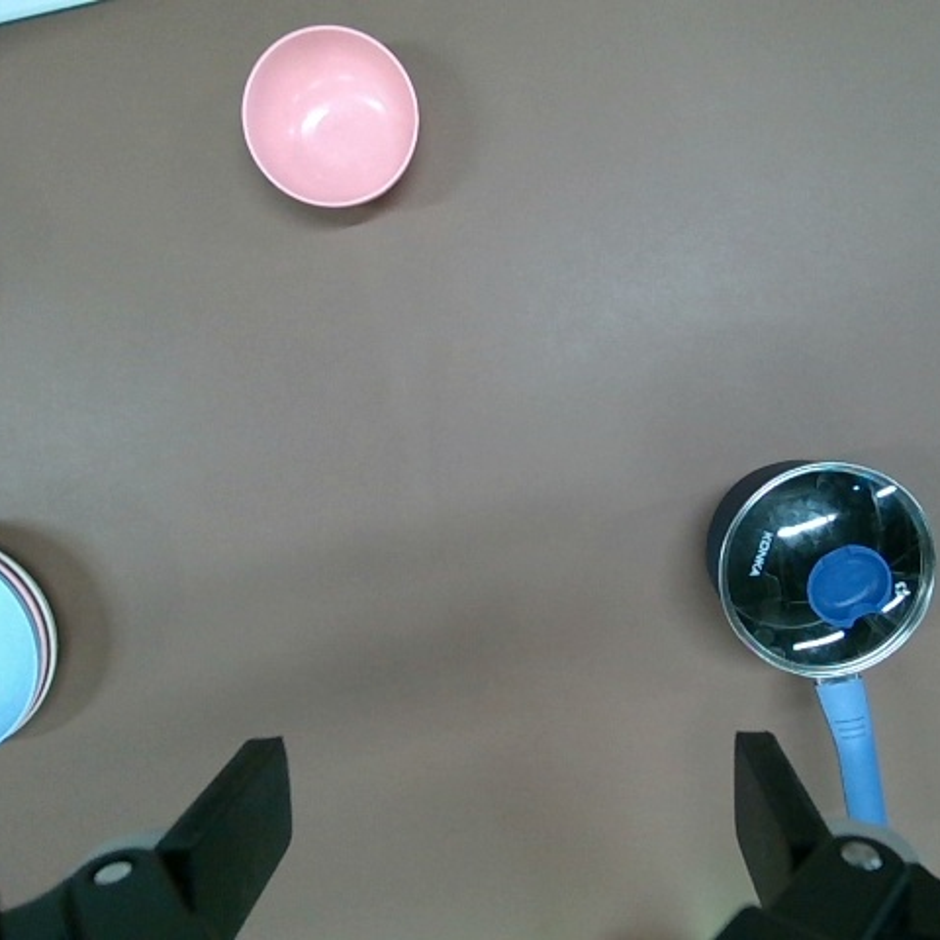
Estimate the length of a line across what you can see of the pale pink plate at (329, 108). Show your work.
True span ≈ 13.6 cm
Opposite edges: (243, 116), (418, 116)
Apparent span = 418 − 243 = 175 px
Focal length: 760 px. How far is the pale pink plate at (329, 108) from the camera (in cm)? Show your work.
Distance = focal length × true span ÷ apparent span = 760 × 13.6 ÷ 175 = 59.1 cm
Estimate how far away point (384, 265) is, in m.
0.647
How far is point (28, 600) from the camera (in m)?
0.623
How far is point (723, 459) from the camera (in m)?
0.663
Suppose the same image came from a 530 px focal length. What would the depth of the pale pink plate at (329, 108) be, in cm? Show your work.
Distance = focal length × true span ÷ apparent span = 530 × 13.6 ÷ 175 = 41.2 cm
